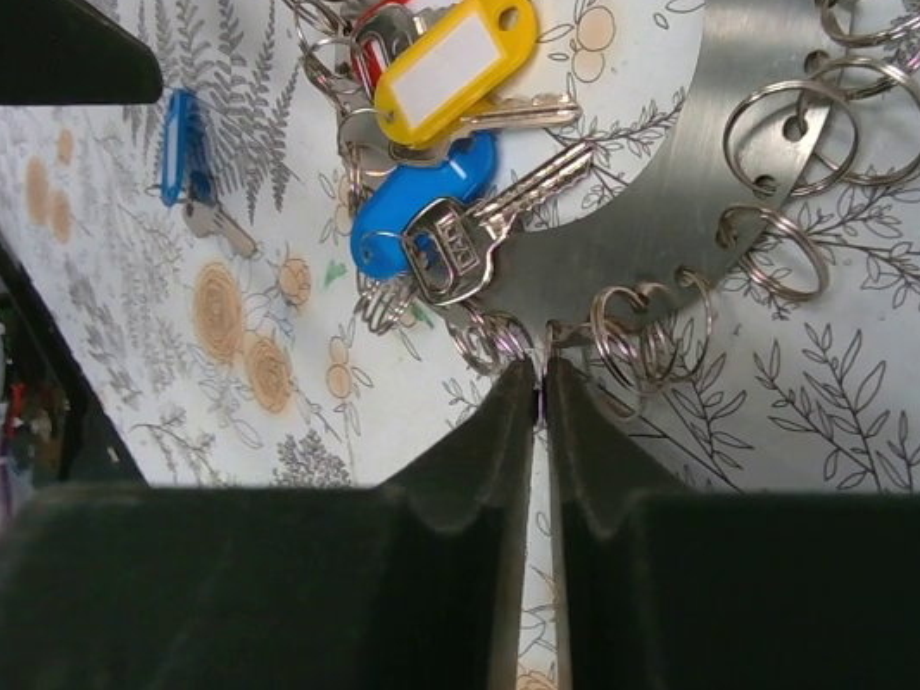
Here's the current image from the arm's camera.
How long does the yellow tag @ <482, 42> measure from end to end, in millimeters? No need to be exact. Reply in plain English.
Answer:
In the real world, the longest dimension of the yellow tag @ <482, 42> is about 48 mm.
